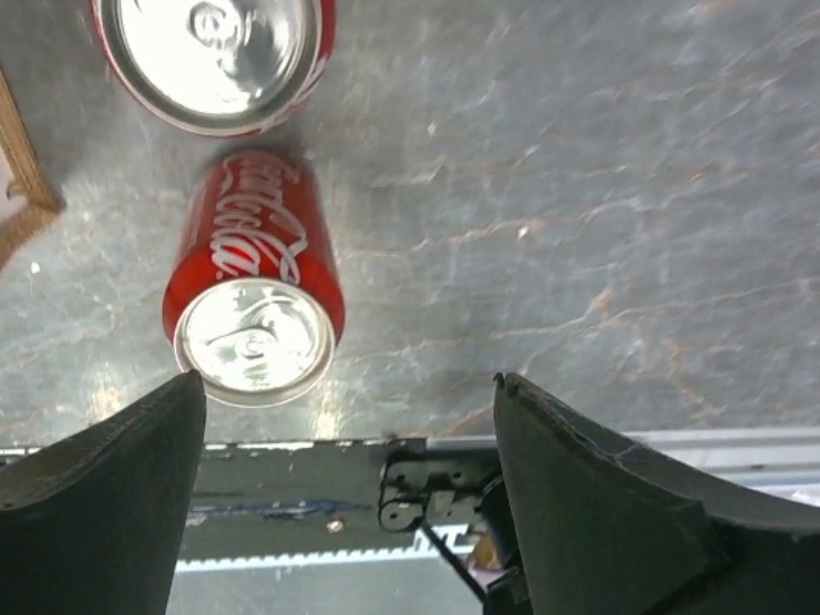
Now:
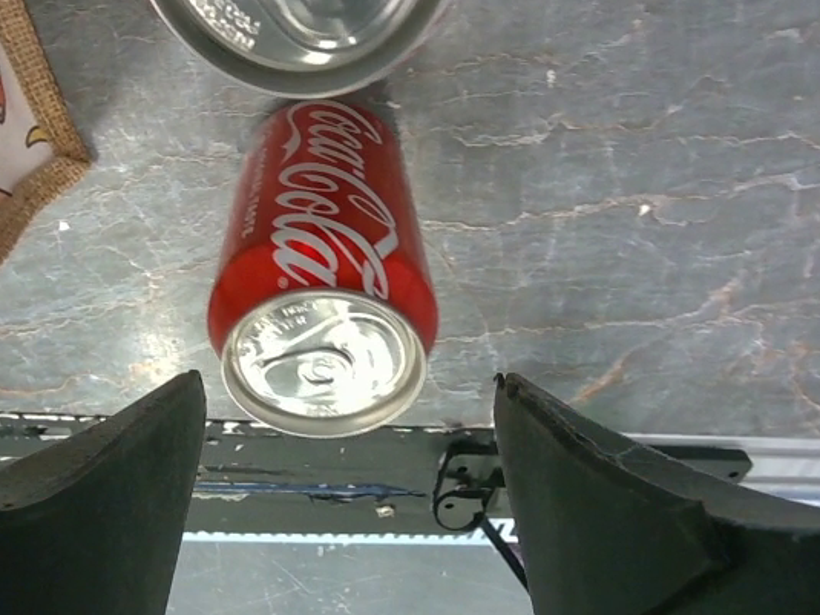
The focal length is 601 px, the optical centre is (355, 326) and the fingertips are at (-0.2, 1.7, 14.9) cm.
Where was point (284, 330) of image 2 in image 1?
[222, 314]
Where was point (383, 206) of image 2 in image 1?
[298, 221]
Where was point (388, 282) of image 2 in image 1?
[299, 272]
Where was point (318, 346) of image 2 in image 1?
[249, 325]
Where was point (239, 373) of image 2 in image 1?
[189, 355]
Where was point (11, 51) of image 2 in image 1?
out of view
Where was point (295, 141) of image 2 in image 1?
[228, 181]
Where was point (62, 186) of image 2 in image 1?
[36, 230]
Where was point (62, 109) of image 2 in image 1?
[36, 168]
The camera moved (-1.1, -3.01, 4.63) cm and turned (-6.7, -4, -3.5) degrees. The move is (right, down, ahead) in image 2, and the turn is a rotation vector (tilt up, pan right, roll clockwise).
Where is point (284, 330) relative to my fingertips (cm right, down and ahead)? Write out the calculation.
Match in image 1: (222, 314)
Lens distortion: small
Without the rotation = (222, 314) rotated by (6.7, 4, 3.5) degrees = (267, 237)
Shift in y = 237 - 330 = -93 px
Pixels from centre = 237 - 326 = -89 px
Depth = (focal length · move down - pixels from centre · move ahead) / shift = (601 · (-3.01) - (-89) · 4.63) / (-93) = (-1809.01 - (-412.07)) / (-93) = -1396.94 / (-93) = 15.0 cm
Right of the camera = (x - centre x) · depth / focal length = (284 - 355) · 15.0 / 601 = -1.8 cm
Down from the camera = (y - centre y) · depth / focal length = (330 - 326) · 15.0 / 601 = 0.1 cm
From the fingertips = (right, down, depth) - fingertips = (-1.8, 0.1, 15.0) - (-0.2, 1.7, 14.9) = (-1.6, -1.6, 0.1) cm
Would closing now pinch that exact spot? maybe
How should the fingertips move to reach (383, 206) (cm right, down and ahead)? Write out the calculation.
Match in image 1: (298, 221)
Lens distortion: small
Without the rotation = (298, 221) rotated by (6.7, 4, 3.5) degrees = (348, 145)
Shift in y = 145 - 206 = -61 px
Pixels from centre = 145 - 326 = -181 px
Depth = (focal length · move down - pixels from centre · move ahead) / shift = (601 · (-3.01) - (-181) · 4.63) / (-61) = (-1809.01 - (-838.03)) / (-61) = -970.98 / (-61) = 15.9 cm
Right of the camera = (x - centre x) · depth / focal length = (383 - 355) · 15.9 / 601 = 0.7 cm
Down from the camera = (y - centre y) · depth / focal length = (206 - 326) · 15.9 / 601 = -3.2 cm
From the fingertips = (right, down, depth) - fingertips = (0.7, -3.2, 15.9) - (-0.2, 1.7, 14.9) = (0.9, -4.9, 1.0) cm
Would closing now pinch that exact spot? no
